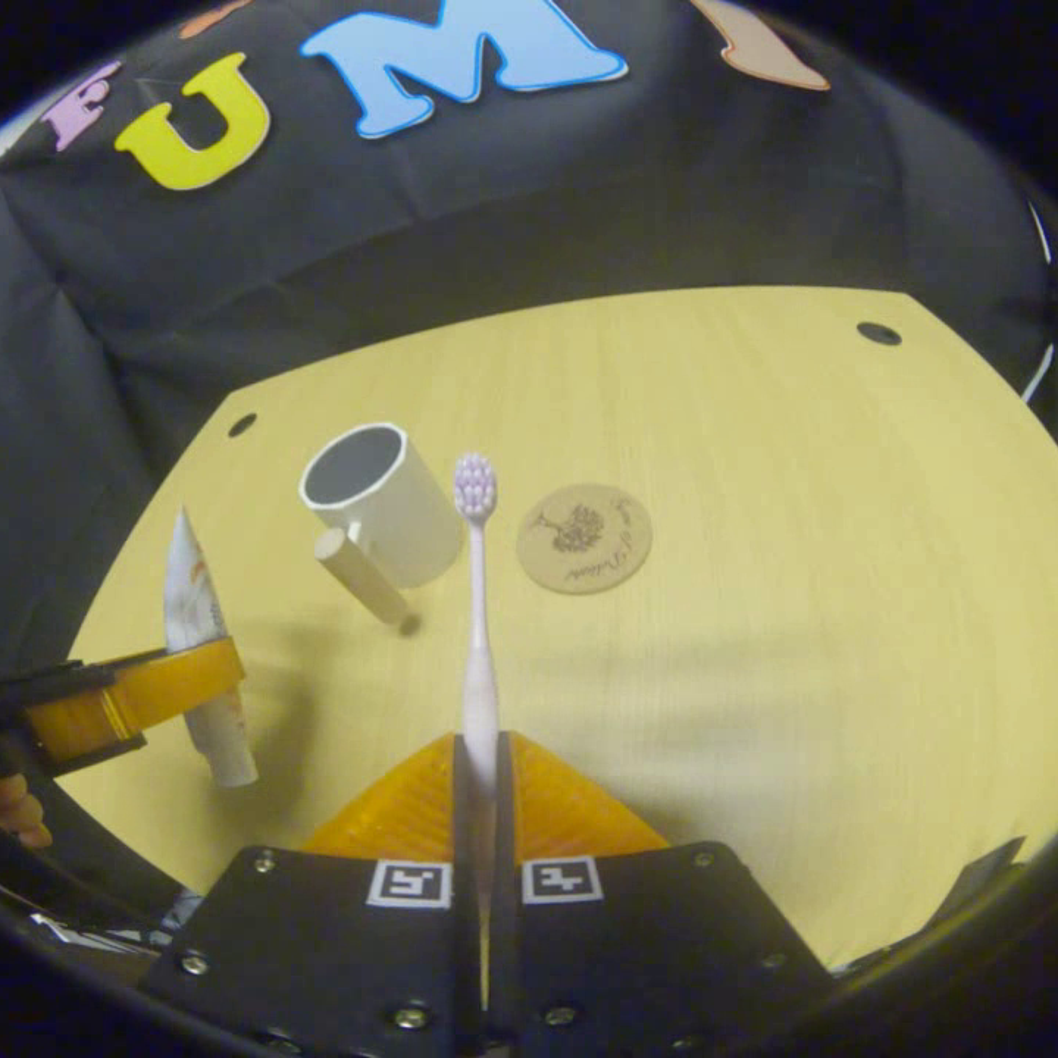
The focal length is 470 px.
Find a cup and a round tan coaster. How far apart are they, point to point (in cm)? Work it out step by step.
Cup: pixel (371, 490), depth ≈ 26.3 cm
Round tan coaster: pixel (587, 534), depth ≈ 31.0 cm
Gap across the image ≈ 13.6 cm
Depth gap = 31.0 - 26.3 = 4.7 cm
Distance = √(gap across the image² + depth gap²) = √(13.6² + 4.7²) = 14.4 cm
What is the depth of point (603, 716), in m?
0.230
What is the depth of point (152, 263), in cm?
57.1
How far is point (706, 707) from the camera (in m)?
0.212
